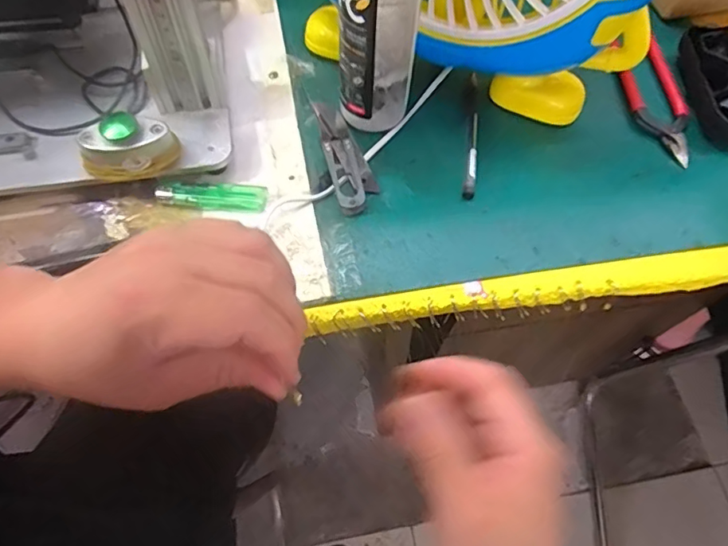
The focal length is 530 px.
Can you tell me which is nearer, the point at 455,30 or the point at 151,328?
the point at 151,328

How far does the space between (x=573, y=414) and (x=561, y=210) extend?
2.606 ft

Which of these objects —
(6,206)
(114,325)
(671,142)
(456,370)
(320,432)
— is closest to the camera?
(114,325)

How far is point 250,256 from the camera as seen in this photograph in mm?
234

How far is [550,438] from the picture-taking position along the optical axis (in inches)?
10.36

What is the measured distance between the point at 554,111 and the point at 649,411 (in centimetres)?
82.0

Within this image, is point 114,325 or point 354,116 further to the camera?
point 354,116

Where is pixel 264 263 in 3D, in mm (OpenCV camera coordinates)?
(-45, -4, 235)

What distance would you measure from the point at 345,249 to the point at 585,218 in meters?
0.17

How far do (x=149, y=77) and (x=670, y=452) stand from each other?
1.06 m

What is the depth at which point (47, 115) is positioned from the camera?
38.3 centimetres

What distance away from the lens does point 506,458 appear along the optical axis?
0.838 feet

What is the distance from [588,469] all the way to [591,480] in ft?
0.06

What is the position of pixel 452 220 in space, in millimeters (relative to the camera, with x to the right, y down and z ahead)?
(61, -37, 367)

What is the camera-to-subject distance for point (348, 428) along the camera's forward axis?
1.01 m

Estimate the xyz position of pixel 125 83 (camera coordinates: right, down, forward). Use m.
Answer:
(-0.176, -0.140, 0.388)

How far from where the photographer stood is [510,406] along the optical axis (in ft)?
0.87

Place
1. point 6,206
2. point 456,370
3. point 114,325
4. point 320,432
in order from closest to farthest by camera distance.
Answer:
point 114,325 → point 456,370 → point 6,206 → point 320,432

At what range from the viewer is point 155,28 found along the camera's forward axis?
0.32 m

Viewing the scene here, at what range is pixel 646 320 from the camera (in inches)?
28.47

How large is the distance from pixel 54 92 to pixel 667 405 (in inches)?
44.06

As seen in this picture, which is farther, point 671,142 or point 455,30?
point 671,142

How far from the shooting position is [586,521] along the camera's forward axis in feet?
3.14
